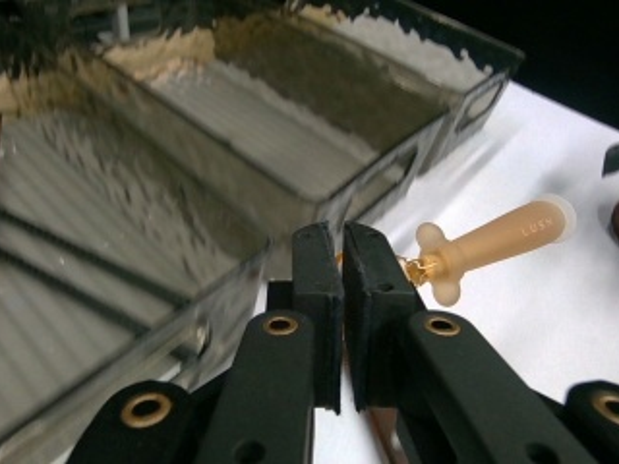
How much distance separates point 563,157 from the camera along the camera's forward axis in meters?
0.43

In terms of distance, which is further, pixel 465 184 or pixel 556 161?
pixel 556 161

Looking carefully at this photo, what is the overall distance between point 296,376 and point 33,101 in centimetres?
29.9

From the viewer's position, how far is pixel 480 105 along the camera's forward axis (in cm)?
36.3

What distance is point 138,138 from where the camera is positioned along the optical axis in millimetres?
200

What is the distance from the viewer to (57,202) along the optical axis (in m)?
0.25

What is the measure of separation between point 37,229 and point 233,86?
22.4cm

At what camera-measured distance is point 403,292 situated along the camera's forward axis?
7.7cm

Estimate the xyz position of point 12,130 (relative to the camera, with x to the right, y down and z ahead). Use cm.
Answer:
(-20.7, -7.1, 28.3)

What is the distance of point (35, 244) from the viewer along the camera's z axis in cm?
22.4

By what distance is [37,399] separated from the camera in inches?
6.88

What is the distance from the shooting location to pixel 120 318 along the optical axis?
0.21 meters

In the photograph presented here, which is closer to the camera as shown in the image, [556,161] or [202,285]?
[202,285]

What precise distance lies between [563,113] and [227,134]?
1.359 feet

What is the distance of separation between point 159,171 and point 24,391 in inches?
4.47

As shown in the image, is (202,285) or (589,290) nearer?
(202,285)

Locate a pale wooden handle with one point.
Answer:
(494, 240)

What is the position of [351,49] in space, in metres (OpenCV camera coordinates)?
(0.032, -0.140, 0.320)
